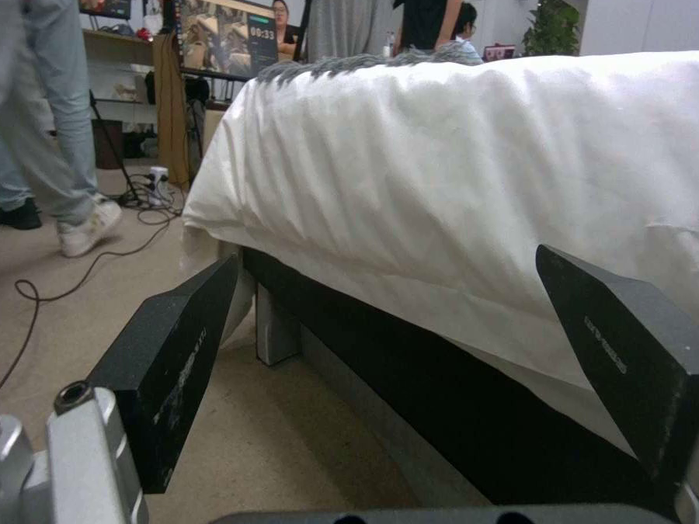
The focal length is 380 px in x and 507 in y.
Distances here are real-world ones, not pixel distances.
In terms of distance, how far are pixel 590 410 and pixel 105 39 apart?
3212 mm

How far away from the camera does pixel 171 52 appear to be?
2323 mm

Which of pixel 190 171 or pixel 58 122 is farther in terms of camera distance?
pixel 190 171

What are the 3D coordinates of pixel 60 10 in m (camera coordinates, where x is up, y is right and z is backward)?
(0.832, -1.269, -1.656)

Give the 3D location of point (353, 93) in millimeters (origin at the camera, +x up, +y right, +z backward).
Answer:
(154, 6, -456)

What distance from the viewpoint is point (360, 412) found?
2.713 ft

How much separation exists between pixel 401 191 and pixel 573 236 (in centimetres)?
16.2

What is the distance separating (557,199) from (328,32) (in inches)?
47.68

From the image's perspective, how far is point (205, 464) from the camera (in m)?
0.711

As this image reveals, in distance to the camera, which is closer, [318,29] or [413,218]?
[413,218]

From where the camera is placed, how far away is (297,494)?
0.668 m

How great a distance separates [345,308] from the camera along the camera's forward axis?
0.609 m

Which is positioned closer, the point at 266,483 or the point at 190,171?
the point at 266,483

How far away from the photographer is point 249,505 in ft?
2.116

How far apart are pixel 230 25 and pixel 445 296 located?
2.209 metres

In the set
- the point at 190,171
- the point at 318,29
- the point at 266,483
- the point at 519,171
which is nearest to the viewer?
the point at 519,171

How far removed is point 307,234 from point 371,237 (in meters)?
0.154

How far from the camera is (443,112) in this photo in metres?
0.337

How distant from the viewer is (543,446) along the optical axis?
0.345 meters

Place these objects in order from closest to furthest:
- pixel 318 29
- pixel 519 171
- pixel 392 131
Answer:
pixel 519 171
pixel 392 131
pixel 318 29

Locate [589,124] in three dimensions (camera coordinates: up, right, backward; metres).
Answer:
(0.067, 0.156, -0.239)

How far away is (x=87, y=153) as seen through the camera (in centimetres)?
177.8

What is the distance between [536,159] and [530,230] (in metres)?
0.038
